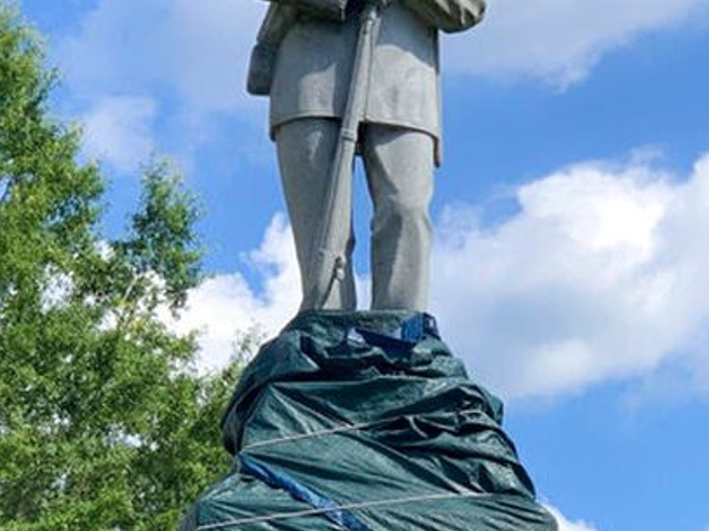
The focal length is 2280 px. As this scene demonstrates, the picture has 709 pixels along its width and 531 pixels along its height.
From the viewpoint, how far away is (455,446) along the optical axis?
750 centimetres

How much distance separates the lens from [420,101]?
8.48 meters

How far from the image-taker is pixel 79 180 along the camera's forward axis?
21.3m

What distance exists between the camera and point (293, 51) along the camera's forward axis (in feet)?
27.9

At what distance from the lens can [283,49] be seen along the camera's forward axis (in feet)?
28.0

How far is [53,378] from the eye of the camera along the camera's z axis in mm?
19791

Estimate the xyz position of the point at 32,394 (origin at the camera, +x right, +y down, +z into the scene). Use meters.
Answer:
(-2.78, 1.12, 19.88)

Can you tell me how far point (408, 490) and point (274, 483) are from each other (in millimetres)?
437

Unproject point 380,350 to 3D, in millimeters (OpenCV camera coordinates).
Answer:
(89, 288, 7701)

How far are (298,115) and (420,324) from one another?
995 mm

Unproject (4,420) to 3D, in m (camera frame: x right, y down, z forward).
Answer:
(-3.03, 1.35, 19.93)

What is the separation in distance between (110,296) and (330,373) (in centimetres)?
1401

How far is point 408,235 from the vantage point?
27.1 ft

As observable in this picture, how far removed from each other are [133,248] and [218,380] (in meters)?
1.72

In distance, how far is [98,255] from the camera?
841 inches

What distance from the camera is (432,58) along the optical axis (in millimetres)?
8641
